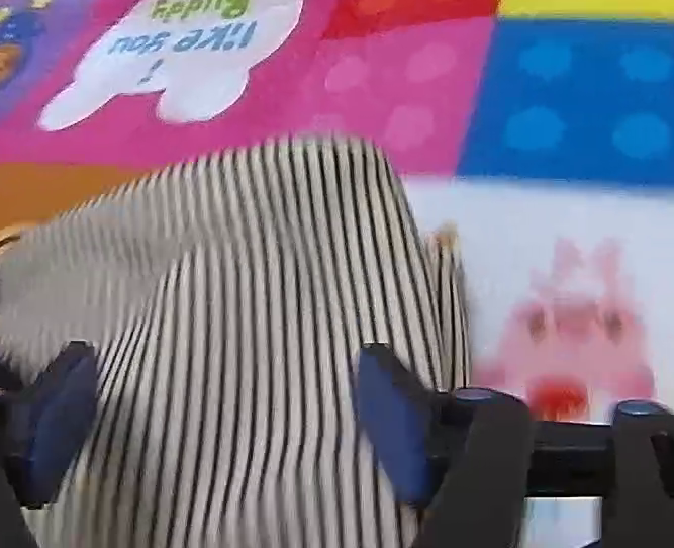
Which is the closer of the two, pixel (x=305, y=159) or pixel (x=524, y=183)? -> Pretty sure it's pixel (x=305, y=159).
Depth order question: does pixel (x=357, y=184) come after pixel (x=140, y=124) going away from the camera? -> Nope
how far away is pixel (x=490, y=196) from the camera in this shot -> I'd estimate 0.259m.
What's the z-distance of pixel (x=582, y=484) from the camera? -> 0.090m or so.
i need the depth for pixel (x=562, y=366) -> I'd estimate 0.211m.
Estimate how far pixel (x=140, y=124) lies from pixel (x=524, y=183) in the physical scene. -> Looks like 0.196m.
